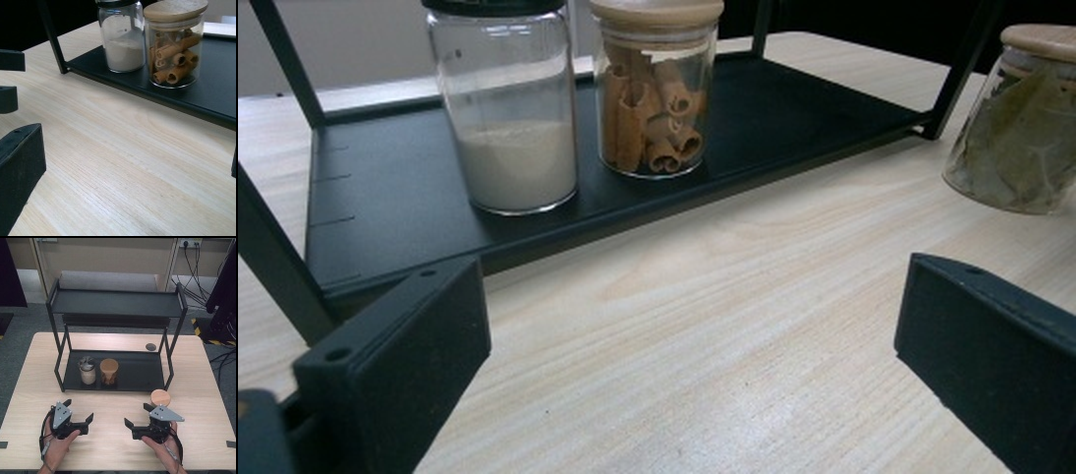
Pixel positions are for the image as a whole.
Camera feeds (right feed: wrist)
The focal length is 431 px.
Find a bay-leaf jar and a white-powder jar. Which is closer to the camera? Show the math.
Bay-leaf jar: pixel (1019, 123), depth ≈ 22.8 cm
White-powder jar: pixel (505, 105), depth ≈ 17.9 cm
Comparison: 17.9 < 22.8
Closer to the camera: white-powder jar
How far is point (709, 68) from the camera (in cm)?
23.7
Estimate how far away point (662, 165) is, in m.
0.245
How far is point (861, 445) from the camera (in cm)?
13.2
